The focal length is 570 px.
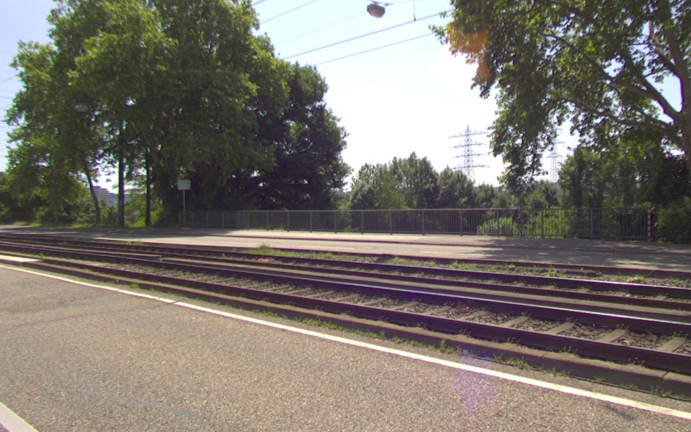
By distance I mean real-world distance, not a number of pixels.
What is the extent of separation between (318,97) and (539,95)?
113 ft

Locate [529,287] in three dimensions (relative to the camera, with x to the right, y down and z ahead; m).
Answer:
(3.67, 1.37, 10.96)

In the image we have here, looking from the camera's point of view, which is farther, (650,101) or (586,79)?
(586,79)

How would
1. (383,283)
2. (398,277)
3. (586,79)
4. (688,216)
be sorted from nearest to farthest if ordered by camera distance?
(383,283), (398,277), (688,216), (586,79)

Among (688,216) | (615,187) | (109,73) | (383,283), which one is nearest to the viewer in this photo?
(383,283)

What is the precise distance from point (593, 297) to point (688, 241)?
36.6 feet

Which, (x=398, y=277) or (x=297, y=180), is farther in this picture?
(x=297, y=180)

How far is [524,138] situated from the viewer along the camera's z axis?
2737 cm

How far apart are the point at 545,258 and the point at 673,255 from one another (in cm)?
368

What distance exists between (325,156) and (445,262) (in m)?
40.6

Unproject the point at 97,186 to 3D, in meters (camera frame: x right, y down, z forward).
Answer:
(-27.03, -3.23, 65.15)

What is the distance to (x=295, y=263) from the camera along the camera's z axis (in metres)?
16.5

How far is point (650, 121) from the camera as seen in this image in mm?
22353

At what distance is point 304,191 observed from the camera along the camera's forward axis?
172 ft

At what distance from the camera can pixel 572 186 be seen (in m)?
71.1

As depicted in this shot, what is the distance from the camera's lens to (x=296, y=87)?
50790 millimetres

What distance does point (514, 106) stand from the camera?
2516cm

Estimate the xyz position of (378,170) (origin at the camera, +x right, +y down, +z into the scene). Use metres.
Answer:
(4.78, -6.16, 79.33)

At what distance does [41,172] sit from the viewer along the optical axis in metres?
61.0

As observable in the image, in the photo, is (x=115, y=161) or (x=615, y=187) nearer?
(x=115, y=161)

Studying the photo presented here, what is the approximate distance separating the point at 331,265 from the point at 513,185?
14456 mm

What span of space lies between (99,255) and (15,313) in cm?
1439

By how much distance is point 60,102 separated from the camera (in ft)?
158
